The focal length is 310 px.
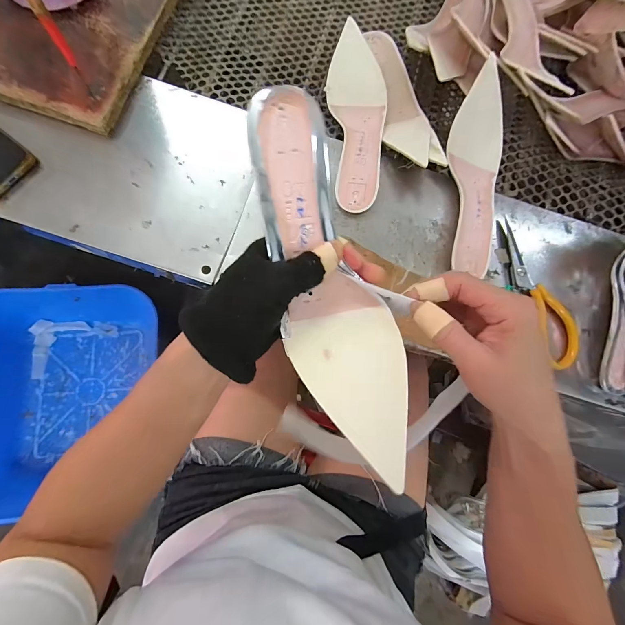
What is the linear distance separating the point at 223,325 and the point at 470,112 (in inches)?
15.95

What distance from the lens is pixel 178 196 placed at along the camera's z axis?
376 mm

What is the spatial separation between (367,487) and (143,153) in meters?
0.531

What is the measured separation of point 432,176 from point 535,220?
14.8cm

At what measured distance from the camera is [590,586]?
0.731 ft

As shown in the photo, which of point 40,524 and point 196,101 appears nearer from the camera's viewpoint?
point 40,524

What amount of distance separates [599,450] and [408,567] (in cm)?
87.9

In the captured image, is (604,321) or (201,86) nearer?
(604,321)

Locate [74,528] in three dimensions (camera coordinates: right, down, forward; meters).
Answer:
(-0.173, 0.157, 0.222)

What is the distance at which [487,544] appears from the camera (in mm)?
269

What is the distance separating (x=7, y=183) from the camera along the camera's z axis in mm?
352

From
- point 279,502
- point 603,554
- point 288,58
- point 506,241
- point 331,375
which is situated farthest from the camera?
point 603,554

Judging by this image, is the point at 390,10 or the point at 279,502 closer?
the point at 279,502

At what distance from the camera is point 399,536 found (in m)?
0.404

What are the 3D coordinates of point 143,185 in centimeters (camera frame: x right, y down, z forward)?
(-20.7, -15.6, 37.5)

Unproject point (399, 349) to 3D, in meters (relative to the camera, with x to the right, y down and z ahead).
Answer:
(0.061, 0.026, 0.213)

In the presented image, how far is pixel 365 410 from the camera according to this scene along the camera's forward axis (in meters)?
0.209

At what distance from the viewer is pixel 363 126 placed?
0.407 metres

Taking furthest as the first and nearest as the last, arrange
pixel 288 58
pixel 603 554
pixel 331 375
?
pixel 603 554 → pixel 288 58 → pixel 331 375

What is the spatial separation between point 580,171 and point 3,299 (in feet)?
4.294

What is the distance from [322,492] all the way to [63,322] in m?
1.021

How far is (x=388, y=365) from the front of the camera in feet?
0.695

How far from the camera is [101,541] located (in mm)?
231
